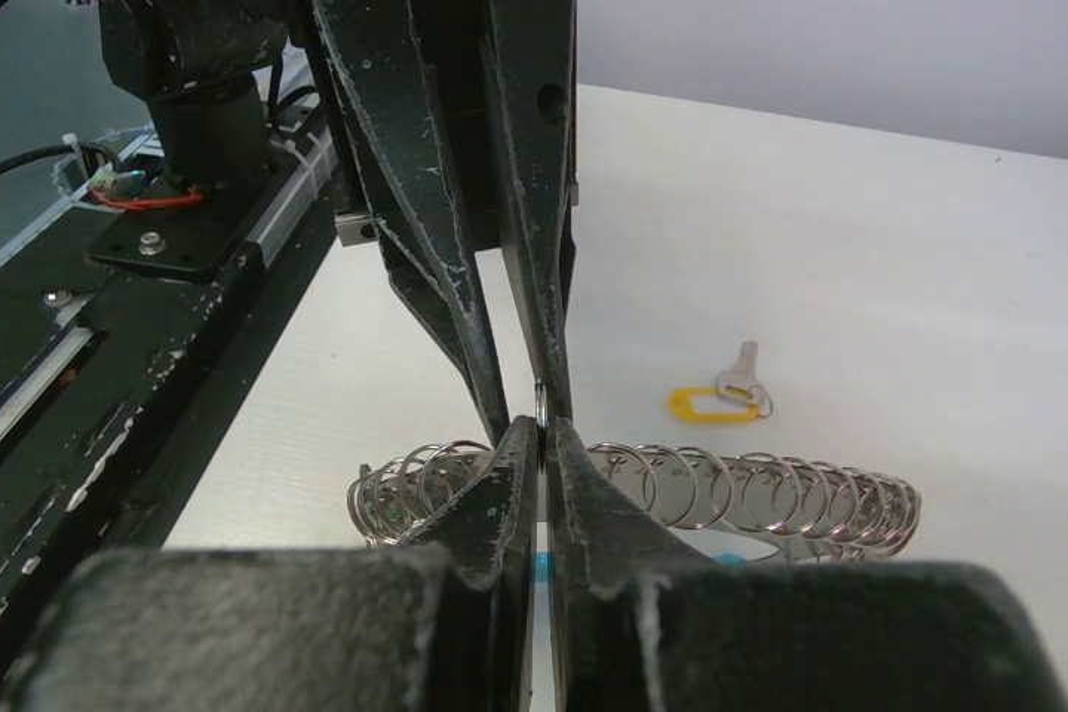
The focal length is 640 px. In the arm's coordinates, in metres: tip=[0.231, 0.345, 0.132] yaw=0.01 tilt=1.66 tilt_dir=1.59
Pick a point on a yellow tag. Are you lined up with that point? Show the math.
Yellow tag: pixel (739, 414)
Spot straight below the gripper: (515, 639)
Error right in the picture ≈ 0.111 m
Error up in the picture ≈ 0.116 m
Picture right, in the arm's axes = (cos(yaw), sin(yaw)) = (cos(0.01), sin(0.01)) = (1.000, 0.010)
Picture up, in the arm's axes = (-sin(yaw), cos(yaw)) = (-0.010, 1.000)
Move = error right × picture right + error up × picture up = 0.111 × (1.000, 0.010) + 0.116 × (-0.010, 1.000) = (0.110, 0.117) m
Target = tip + move = (0.231, 0.345) + (0.110, 0.117) = (0.341, 0.462) m
Distance to move = √(0.110² + 0.117²) = 0.161 m
Lined up (within 0.02 m)? 0.161 ≥ 0.02, so no
